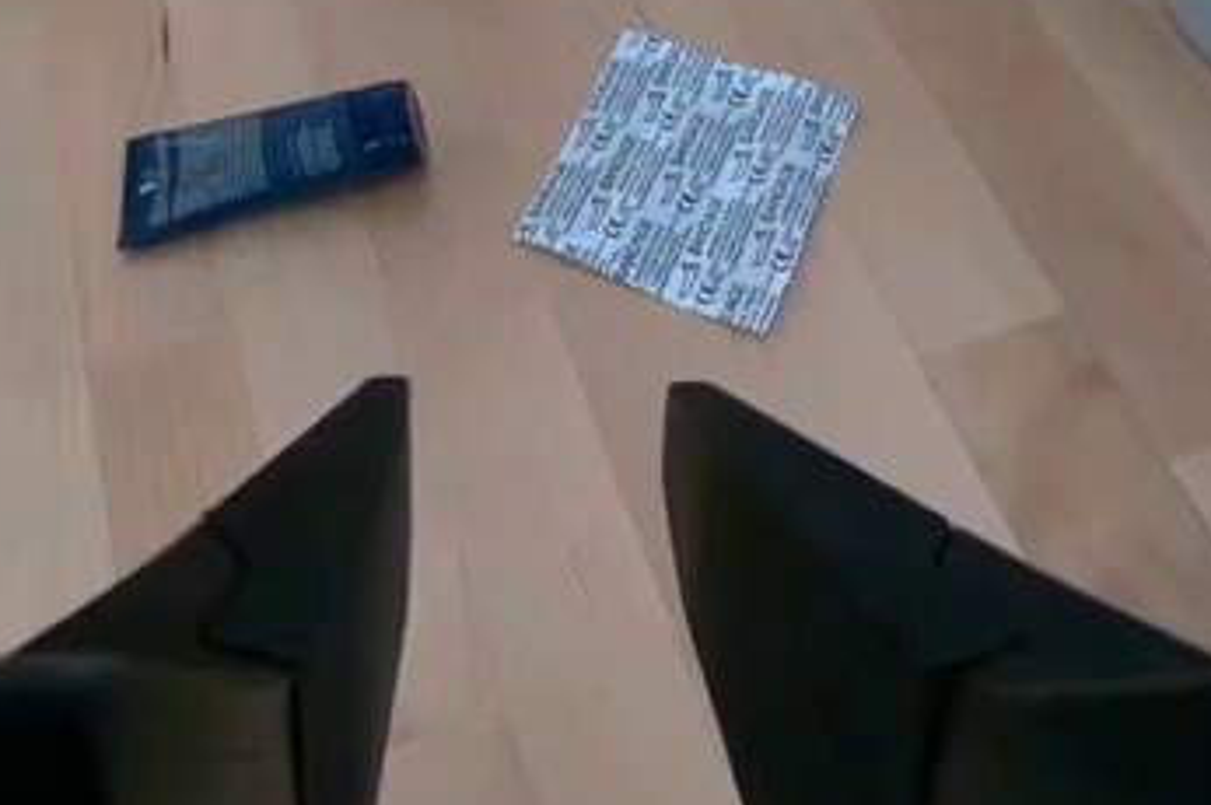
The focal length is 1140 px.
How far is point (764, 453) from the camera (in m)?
0.09
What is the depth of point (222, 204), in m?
0.36
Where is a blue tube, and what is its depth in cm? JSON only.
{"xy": [271, 162], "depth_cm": 35.9}
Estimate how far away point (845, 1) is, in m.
0.39
